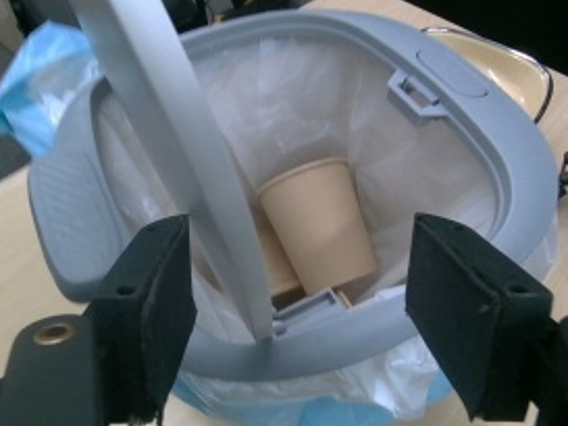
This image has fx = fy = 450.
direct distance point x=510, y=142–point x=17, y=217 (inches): 18.3
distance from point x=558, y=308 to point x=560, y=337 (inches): 16.8
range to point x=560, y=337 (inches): 2.7
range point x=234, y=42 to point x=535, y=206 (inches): 6.8
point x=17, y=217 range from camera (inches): 18.3
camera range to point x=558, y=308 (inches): 17.0
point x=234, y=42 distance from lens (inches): 10.0
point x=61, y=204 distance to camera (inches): 6.5
